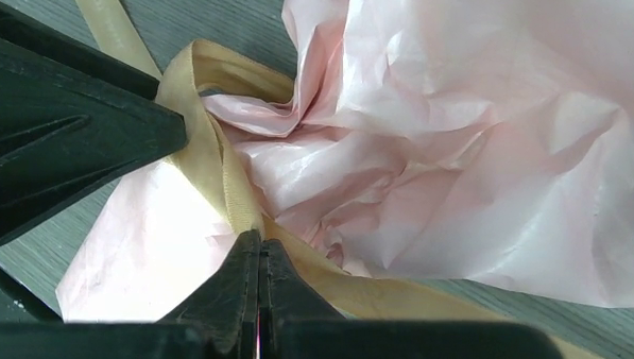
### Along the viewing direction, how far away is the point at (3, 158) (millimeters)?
123 mm.

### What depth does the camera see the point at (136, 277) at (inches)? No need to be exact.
7 in.

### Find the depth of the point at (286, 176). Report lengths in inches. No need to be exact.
6 in.

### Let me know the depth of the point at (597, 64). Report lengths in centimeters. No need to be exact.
10 cm.

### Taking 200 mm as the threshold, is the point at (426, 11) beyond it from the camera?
No.

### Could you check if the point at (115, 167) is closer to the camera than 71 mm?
No.

